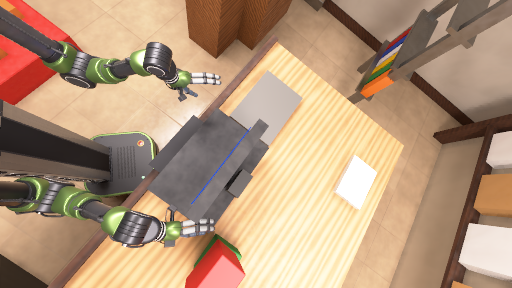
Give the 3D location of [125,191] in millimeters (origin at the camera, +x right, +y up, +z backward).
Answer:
(-971, -354, -1543)

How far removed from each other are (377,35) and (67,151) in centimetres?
331.0

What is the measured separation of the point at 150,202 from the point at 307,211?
767mm

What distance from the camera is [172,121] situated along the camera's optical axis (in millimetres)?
1982

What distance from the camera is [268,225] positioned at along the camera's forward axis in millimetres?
1029

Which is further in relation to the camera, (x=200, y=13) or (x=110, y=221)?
(x=200, y=13)

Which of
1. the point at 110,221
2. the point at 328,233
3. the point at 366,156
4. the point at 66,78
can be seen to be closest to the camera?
the point at 110,221

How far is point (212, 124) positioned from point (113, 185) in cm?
113.0

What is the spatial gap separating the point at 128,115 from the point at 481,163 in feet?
11.225

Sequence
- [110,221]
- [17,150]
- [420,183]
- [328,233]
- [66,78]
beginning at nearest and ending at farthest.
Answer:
[110,221]
[66,78]
[17,150]
[328,233]
[420,183]

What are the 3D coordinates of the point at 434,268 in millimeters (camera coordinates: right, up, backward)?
(1659, -1157, -1927)

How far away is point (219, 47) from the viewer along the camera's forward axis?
2.093 m

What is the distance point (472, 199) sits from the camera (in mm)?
1915

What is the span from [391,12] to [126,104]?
3014 millimetres

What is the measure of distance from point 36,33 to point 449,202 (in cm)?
325.3

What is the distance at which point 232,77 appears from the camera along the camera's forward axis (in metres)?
2.230

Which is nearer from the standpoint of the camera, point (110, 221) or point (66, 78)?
point (110, 221)

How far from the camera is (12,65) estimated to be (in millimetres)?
1570

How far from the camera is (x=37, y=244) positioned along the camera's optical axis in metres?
1.556

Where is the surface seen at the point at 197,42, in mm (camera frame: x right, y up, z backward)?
(-615, 1068, -2181)

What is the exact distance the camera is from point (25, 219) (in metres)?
1.570

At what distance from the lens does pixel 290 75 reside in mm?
1245

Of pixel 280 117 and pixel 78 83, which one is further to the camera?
pixel 280 117
